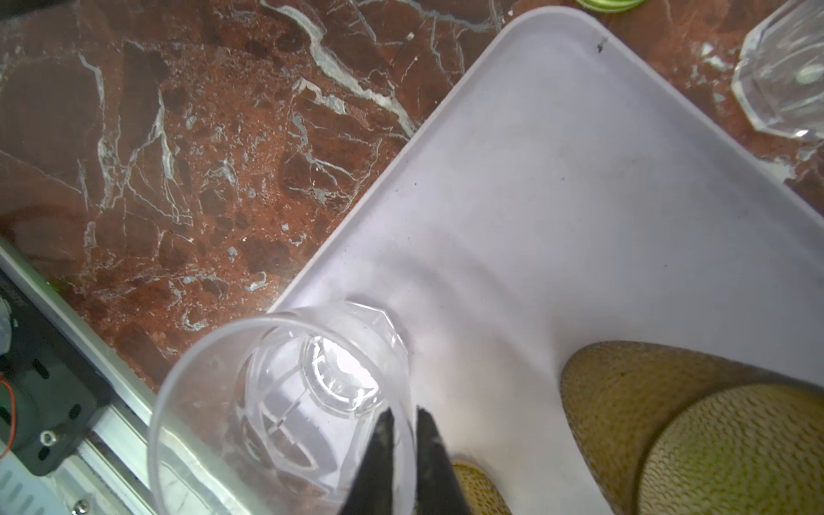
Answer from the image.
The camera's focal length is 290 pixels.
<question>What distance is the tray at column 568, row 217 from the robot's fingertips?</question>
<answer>Something like 13.5 centimeters.</answer>
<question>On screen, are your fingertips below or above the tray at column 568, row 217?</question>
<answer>The fingertips appear below the tray at column 568, row 217 in the photo.</answer>
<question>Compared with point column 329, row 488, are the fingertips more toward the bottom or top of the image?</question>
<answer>The fingertips are nearer the top of the image than point column 329, row 488.</answer>
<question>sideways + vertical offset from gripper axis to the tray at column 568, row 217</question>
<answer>It's 9.2 centimeters to the right and 3.5 centimeters up in the gripper's frame.</answer>
